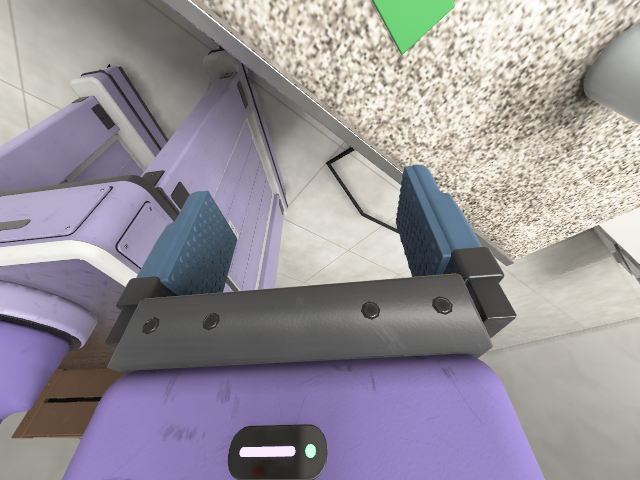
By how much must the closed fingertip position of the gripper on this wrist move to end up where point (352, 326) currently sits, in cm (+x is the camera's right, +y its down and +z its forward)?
(1.4, 3.9, -7.0)

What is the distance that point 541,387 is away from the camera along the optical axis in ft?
10.884

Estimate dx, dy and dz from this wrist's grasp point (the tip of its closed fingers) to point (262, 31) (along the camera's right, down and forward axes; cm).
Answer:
(-4.6, -17.0, 8.7)

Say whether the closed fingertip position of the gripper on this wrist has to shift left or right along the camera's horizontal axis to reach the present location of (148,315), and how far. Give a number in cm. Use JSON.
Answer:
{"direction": "left", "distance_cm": 4.4}

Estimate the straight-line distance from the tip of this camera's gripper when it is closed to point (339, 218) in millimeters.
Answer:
1450

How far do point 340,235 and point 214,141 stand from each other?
120.4 centimetres

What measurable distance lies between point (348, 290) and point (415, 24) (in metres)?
0.262

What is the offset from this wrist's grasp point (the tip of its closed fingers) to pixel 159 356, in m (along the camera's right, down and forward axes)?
(-0.035, 0.047, -0.068)

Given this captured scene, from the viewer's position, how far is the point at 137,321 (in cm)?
6.9

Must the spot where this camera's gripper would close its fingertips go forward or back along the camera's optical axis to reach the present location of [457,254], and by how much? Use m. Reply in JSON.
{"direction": "back", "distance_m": 0.055}

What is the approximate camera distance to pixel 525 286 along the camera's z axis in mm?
2293

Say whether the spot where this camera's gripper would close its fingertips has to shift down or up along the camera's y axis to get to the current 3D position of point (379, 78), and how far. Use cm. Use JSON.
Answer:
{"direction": "up", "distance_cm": 14.7}

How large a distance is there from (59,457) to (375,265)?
3.892 metres

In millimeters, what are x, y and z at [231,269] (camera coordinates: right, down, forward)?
(-239, 80, 649)

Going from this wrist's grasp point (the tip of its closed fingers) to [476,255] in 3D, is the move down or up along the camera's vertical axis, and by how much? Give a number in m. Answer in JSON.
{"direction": "down", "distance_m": 0.022}

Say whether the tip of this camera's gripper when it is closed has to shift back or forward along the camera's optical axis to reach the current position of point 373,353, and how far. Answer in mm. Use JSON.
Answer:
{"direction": "back", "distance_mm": 75}

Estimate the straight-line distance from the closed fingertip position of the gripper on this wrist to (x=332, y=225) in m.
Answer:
1.494

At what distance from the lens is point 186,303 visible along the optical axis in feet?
0.232

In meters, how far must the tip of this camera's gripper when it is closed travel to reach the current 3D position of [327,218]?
1.444

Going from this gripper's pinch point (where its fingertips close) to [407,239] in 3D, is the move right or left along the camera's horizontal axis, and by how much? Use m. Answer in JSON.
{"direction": "right", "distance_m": 0.048}
